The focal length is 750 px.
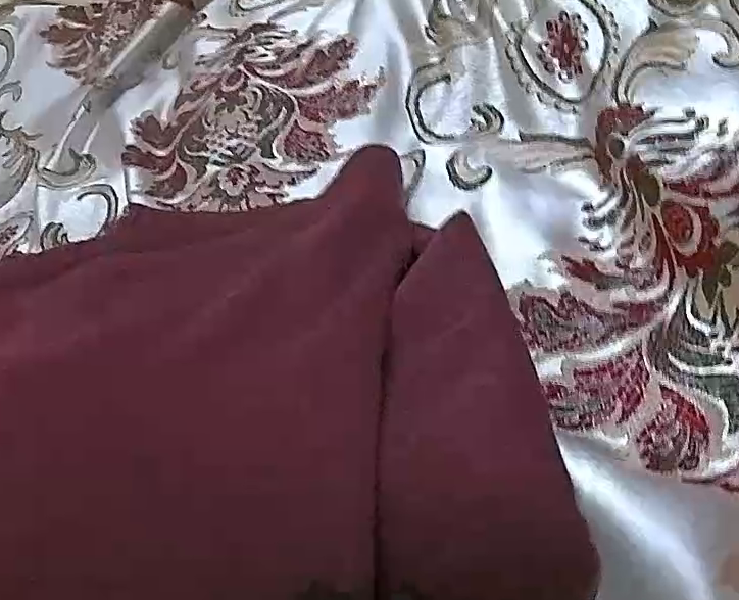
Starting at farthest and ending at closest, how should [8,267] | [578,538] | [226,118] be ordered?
[226,118]
[8,267]
[578,538]

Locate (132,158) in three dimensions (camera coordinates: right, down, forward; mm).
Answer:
(-139, -87, 430)

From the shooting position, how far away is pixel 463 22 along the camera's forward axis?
397 millimetres

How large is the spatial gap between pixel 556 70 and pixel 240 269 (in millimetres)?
186

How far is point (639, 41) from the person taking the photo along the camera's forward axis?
30.4 centimetres

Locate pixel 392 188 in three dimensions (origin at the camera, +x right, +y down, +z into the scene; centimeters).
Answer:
(0.9, -4.5, 30.1)

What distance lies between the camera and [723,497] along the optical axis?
0.578 ft

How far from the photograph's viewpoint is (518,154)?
333mm

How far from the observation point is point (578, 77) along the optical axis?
13.49 inches

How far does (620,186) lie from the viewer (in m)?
0.283

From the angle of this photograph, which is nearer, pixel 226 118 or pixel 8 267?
pixel 8 267

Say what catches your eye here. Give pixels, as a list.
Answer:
- garment (98, 446)

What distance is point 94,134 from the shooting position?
1.607 feet

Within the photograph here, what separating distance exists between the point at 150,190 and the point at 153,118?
0.263 ft

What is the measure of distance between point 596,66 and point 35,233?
1.065ft

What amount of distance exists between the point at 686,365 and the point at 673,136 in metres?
0.096

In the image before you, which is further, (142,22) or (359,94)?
(142,22)

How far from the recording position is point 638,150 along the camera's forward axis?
0.867ft
